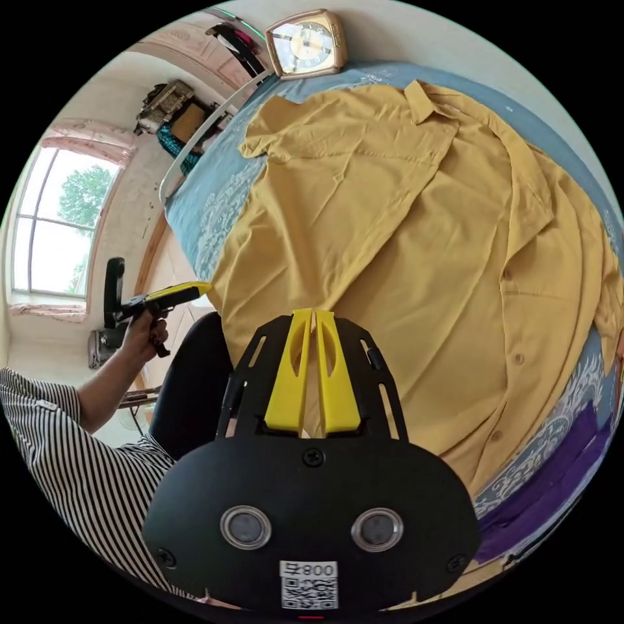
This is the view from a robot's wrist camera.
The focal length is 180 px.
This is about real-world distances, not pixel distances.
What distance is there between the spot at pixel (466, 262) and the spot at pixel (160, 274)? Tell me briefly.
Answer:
About 328.3 cm apart.
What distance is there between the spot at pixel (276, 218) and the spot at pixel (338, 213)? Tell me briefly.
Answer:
About 12.6 cm apart.
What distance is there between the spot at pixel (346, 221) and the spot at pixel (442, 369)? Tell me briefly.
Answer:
About 26.4 cm apart.
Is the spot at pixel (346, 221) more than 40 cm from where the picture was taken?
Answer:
No
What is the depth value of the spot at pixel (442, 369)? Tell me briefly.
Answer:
Looks like 20.0 cm.
